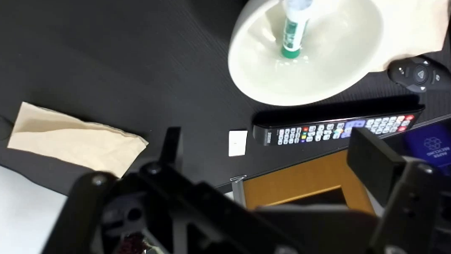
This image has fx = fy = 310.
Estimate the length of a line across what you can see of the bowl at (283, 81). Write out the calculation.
True size ≈ 12.3 cm
Opposite edges: (231, 37), (384, 37)
Apparent size = 384 - 231 = 153 px
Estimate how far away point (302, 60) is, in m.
0.303
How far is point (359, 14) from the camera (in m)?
0.248
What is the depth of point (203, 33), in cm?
30.1
